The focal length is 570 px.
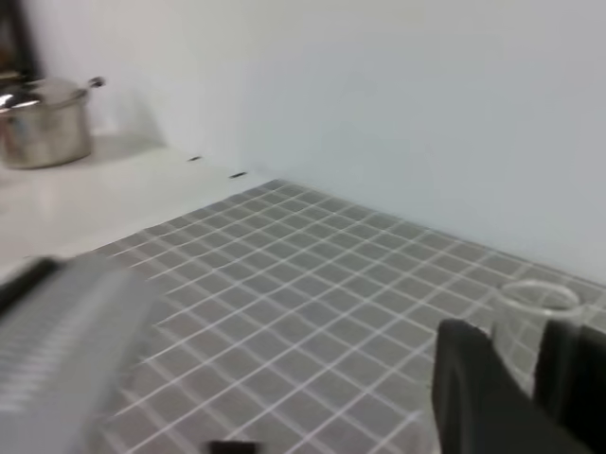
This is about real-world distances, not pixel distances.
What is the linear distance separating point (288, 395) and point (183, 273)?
27.4cm

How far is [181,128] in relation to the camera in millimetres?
1216

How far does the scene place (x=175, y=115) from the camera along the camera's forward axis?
1214 mm

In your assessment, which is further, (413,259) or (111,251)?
(111,251)

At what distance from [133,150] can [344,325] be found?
804 mm

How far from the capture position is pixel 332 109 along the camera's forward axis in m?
0.88

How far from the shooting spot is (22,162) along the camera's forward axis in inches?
46.71

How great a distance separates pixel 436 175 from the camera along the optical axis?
788 mm

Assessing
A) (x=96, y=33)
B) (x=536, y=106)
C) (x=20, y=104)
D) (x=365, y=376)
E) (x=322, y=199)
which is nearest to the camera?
(x=365, y=376)

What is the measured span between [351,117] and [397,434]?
51.2 cm

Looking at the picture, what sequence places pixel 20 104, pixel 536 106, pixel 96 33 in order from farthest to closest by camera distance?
pixel 96 33, pixel 20 104, pixel 536 106

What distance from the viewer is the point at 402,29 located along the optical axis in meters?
0.74

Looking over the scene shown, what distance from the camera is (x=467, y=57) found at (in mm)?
691

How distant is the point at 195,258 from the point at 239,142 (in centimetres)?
37.4

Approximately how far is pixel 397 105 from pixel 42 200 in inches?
24.92

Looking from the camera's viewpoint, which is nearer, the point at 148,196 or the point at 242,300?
the point at 242,300

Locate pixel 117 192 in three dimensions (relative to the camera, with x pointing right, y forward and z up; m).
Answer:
(-0.313, 1.034, 0.090)

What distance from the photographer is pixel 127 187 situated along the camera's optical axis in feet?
3.45

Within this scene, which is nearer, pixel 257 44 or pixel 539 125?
pixel 539 125

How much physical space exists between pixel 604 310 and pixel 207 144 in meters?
0.79

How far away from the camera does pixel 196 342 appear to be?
60.9 centimetres

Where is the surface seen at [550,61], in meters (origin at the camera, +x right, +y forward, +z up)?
(0.276, 0.622, 0.195)

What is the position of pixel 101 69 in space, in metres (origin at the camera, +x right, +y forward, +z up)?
(-0.453, 1.377, 0.412)
